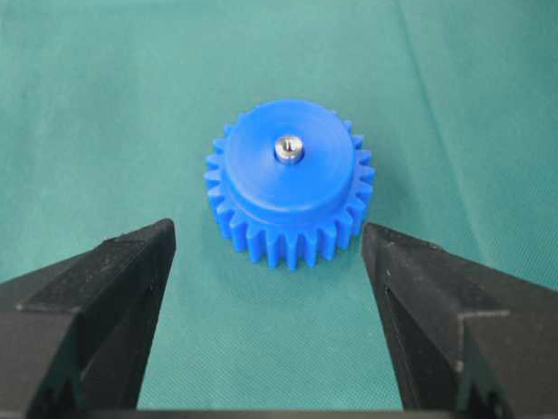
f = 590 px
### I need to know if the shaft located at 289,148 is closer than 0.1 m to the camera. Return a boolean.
False

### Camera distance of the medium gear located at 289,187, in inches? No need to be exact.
10 in

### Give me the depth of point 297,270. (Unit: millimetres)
287 mm

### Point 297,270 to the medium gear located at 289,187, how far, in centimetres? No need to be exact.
5 cm

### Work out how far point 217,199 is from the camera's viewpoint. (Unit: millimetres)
274 mm

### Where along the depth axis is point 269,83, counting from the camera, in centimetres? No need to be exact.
34 cm

